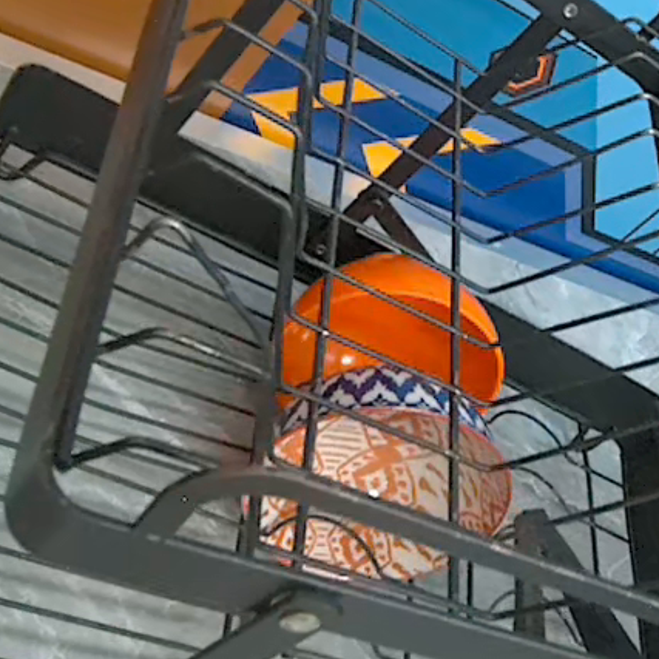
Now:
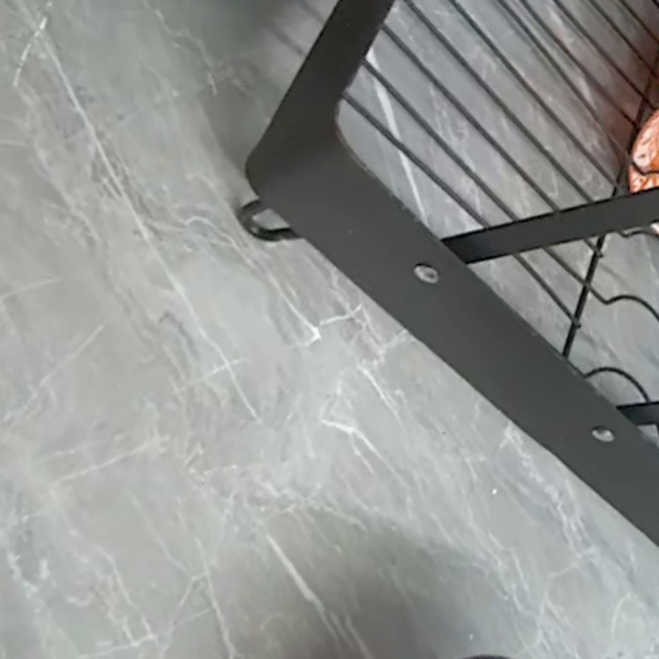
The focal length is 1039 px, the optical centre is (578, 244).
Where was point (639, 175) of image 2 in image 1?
[268, 534]
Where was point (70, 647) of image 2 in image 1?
out of view
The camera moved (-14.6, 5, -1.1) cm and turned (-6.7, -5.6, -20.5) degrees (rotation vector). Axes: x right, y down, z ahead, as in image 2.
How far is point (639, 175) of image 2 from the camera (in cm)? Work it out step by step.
In image 1: (268, 534)
Lens distortion: small, but non-square pixels can throw off triangulation
Depth ≈ 49.8 cm
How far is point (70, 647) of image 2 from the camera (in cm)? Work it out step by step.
In image 1: out of view, so can't triangulate
Depth ≈ 28.9 cm
